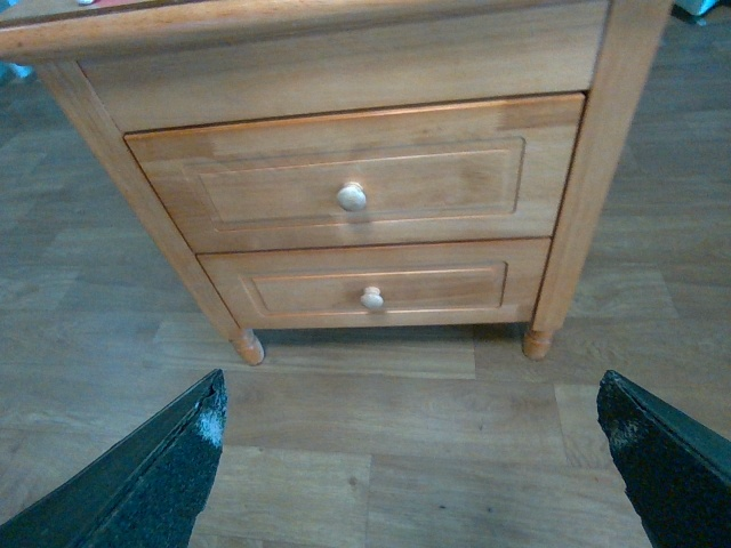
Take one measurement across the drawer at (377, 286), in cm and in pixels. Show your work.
Actual span ≈ 37.5 cm
Endpoints: (221, 294), (541, 279)
Span in the image = √((541 − 221)² + (294 − 279)²) = 320 px
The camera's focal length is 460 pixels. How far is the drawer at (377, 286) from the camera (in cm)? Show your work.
Depth = focal length × actual span / span in the image = 460 × 37.5 / 320 = 53.9 cm
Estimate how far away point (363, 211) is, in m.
0.437
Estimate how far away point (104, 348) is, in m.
0.759
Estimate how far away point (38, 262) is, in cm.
93.3
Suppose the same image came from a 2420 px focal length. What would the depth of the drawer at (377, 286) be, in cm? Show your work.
Depth = focal length × actual span / span in the image = 2420 × 37.5 / 320 = 283.6 cm
